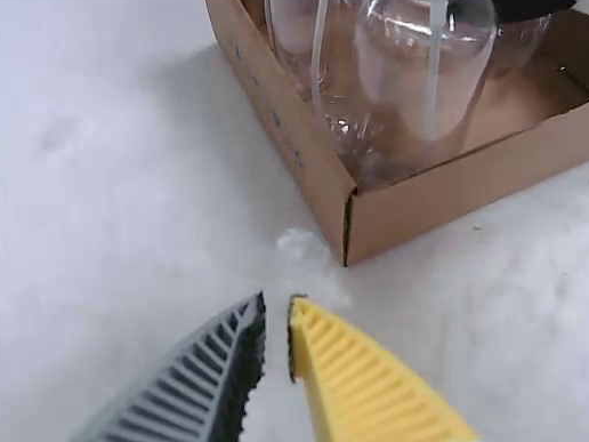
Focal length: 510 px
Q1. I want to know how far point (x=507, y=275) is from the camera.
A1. 21.7 cm

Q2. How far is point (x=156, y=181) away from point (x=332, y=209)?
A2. 9.5 cm

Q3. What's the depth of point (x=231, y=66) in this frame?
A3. 29.7 cm

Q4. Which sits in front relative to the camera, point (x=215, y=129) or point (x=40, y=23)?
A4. Point (x=215, y=129)

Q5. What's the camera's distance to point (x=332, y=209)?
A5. 20.5 cm

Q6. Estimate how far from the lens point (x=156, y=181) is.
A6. 25.1 cm

